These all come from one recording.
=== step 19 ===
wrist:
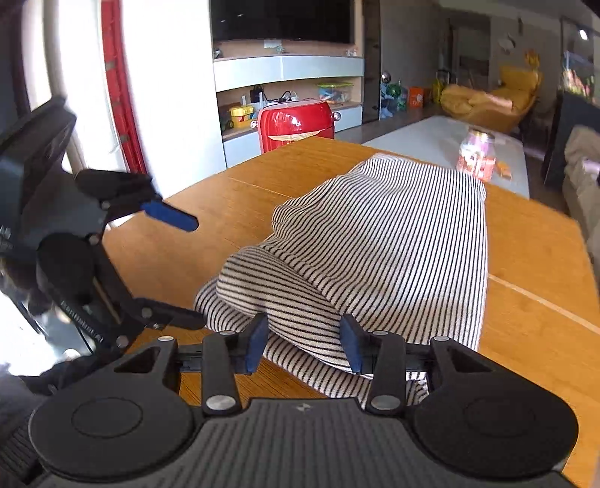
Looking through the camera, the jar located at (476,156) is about 662mm away.
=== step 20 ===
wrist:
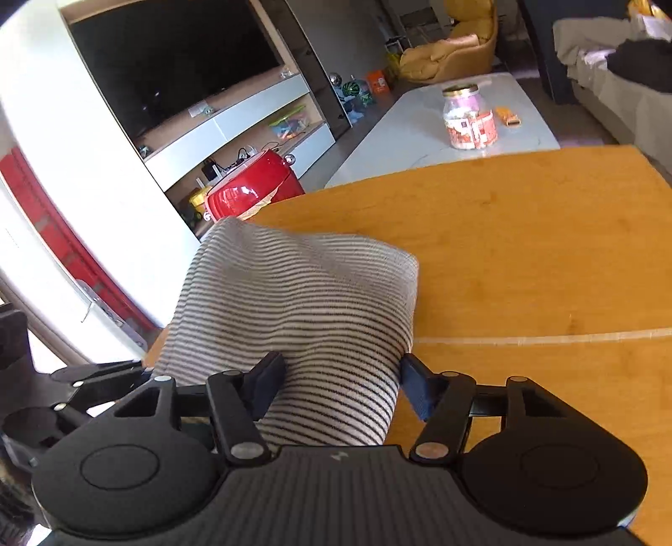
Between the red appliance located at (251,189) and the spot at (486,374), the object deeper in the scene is the red appliance located at (251,189).
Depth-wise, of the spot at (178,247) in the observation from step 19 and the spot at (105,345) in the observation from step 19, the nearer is the spot at (105,345) in the observation from step 19.
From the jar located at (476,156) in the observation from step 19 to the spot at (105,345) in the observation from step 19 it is 881mm.
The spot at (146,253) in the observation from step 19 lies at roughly 286mm from the camera.
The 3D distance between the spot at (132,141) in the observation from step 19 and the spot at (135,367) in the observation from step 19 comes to 1846mm.
